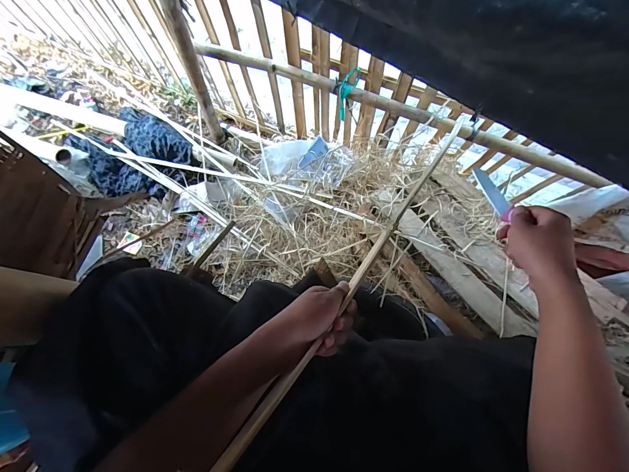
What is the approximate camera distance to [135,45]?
4.409 ft

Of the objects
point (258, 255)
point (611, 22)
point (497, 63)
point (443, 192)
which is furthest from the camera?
point (258, 255)

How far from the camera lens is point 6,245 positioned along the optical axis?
1.293 ft

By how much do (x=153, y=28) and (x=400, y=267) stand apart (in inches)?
46.75

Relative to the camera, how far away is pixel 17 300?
1.025 feet

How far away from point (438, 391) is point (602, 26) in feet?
1.66

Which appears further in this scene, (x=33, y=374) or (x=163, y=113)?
(x=163, y=113)

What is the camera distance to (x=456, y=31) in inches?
20.13

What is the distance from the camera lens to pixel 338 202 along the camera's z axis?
3.714ft

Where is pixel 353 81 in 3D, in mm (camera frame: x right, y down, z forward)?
(114, -452, 918)

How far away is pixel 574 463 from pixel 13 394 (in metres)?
0.54

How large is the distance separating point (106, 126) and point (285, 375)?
150.8 centimetres

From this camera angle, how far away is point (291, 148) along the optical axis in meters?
1.19

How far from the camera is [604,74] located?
18.71 inches

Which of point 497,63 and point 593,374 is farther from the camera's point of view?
point 497,63

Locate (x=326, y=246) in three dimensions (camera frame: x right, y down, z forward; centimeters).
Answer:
(4.0, 3.7, 107.4)

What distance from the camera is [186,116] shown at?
4.582 feet

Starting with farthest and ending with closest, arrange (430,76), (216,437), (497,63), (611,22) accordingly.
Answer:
(430,76), (497,63), (611,22), (216,437)

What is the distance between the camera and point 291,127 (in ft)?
4.53

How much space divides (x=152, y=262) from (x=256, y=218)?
16.52 inches

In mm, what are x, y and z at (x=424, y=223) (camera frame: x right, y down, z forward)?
(307, -35, 870)

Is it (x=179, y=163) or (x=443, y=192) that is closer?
(x=443, y=192)

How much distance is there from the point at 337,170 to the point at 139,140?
786mm
